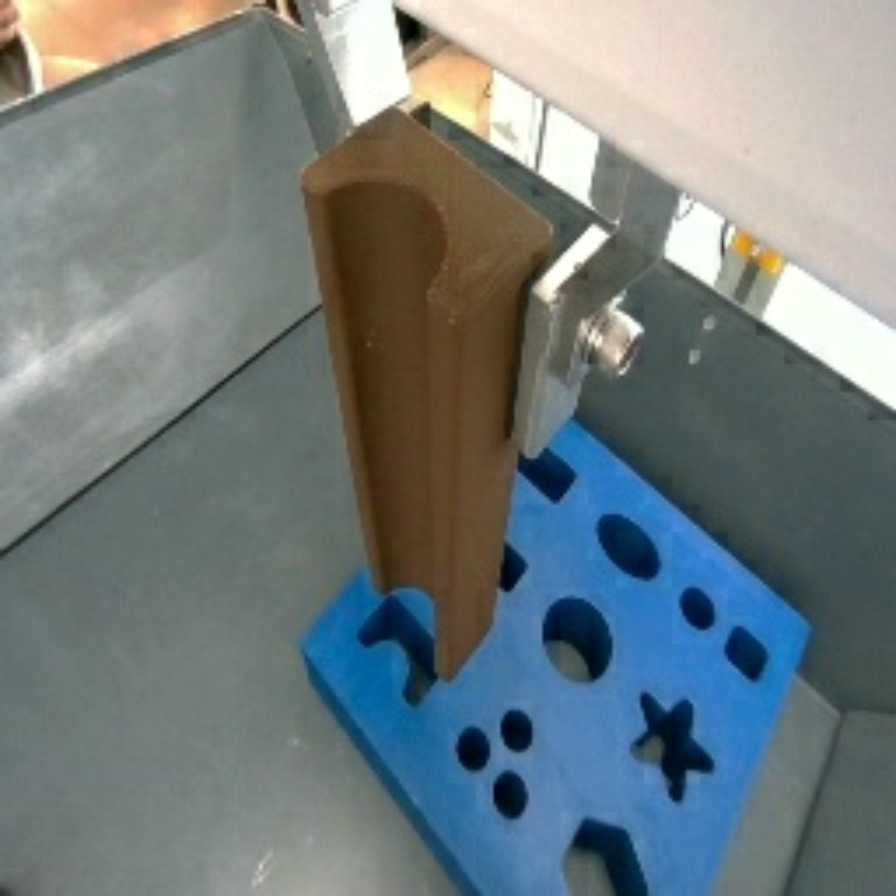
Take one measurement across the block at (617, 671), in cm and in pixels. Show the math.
Physical size ≈ 24.8 cm
Edge pixels: (414, 818), (752, 575)
Size in the image = √((752 - 414)² + (818 - 575)²) = 416 px
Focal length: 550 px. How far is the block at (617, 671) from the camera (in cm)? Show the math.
Distance from the camera = focal length × physical size / size in the image = 550 × 24.8 / 416 = 32.8 cm
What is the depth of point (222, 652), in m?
0.375
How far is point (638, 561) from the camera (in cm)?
39.1
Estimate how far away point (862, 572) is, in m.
0.333
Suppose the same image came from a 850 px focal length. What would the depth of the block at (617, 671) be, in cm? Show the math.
Distance from the camera = focal length × physical size / size in the image = 850 × 24.8 / 416 = 50.7 cm
